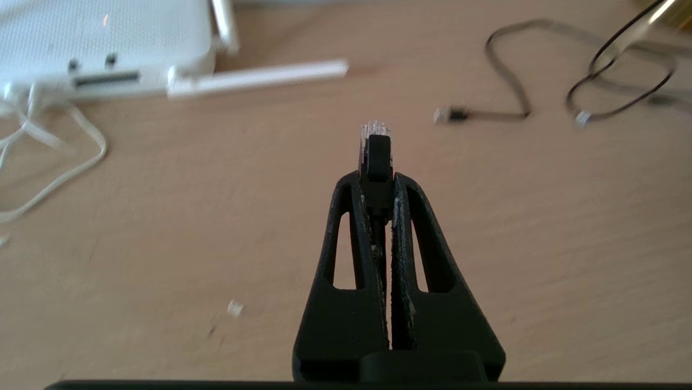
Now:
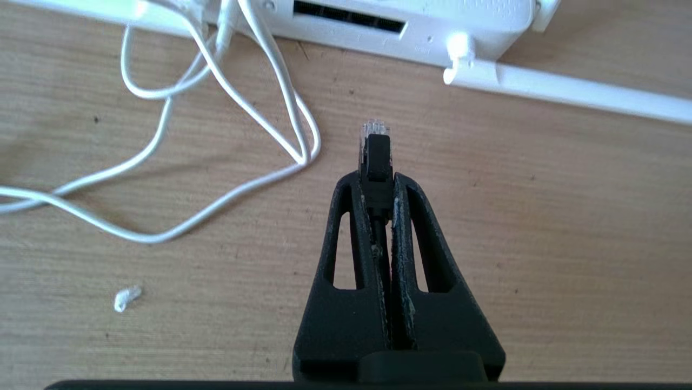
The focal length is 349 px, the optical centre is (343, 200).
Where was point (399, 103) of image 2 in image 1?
[154, 116]
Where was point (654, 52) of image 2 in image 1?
[339, 39]
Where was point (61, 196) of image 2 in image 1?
out of view
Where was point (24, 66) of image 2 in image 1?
out of view
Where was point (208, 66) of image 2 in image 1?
[30, 126]
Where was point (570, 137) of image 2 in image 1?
[269, 105]
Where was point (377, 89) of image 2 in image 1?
[139, 112]
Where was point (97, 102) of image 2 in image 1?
out of view
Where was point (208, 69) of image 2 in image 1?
[30, 128]
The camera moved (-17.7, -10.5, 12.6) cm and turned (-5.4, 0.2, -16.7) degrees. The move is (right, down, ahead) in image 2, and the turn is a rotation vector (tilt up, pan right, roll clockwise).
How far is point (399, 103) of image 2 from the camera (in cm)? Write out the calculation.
In image 1: (154, 116)
Lens distortion: small
Corrected for the turn = (154, 116) rotated by (5.4, -0.2, 16.7) degrees = (184, 27)
Shift in x = 184 - 399 = -215 px
Pixels from centre = 184 - 343 = -159 px
Depth = (focal length * move right - pixels from centre * move ahead) / shift = (349 * (-17.7) - (-159) * 12.6) / (-215) = (-6177.3 - (-2003.4)) / (-215) = -4173.9 / (-215) = 19.4 cm
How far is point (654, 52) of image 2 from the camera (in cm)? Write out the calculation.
In image 1: (339, 39)
Lens distortion: too large to triangulate
Depth by eye ≈ 24.9 cm
